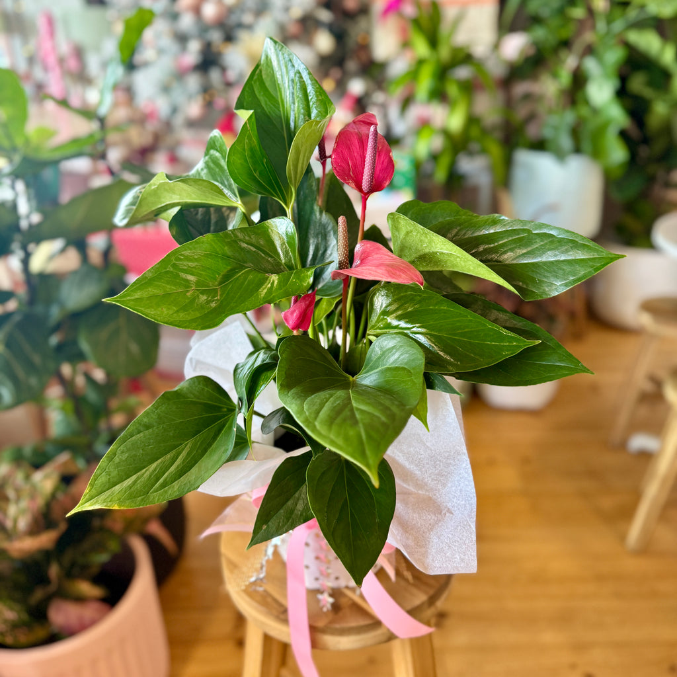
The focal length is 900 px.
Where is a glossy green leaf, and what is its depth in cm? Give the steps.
Location: (515, 246)
Opposite edges: (397, 209), (594, 273)
Size in pixels = √((594 − 397)² + (273 − 209)²) = 207 px
Real size ≈ 23.9 cm
Depth = focal length × real size ÷ size in pixels = 900 × 23.9 ÷ 207 = 103.9 cm
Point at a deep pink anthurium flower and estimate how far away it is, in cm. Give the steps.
Location: (379, 265)
Opposite edges: (333, 271), (422, 276)
Size in pixels = √((422 − 333)² + (276 − 271)²) = 89 px
Real size ≈ 9.2 cm
Depth = focal length × real size ÷ size in pixels = 900 × 9.2 ÷ 89 = 93.0 cm
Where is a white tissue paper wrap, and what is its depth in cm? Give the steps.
Location: (409, 459)
Opposite edges: (186, 365), (474, 522)
Size in pixels = √((474 − 186)² + (522 − 365)²) = 328 px
Real size ≈ 40.9 cm
Depth = focal length × real size ÷ size in pixels = 900 × 40.9 ÷ 328 = 112.2 cm
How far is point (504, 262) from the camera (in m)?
1.058
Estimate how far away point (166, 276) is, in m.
0.925
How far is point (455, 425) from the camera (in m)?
1.092
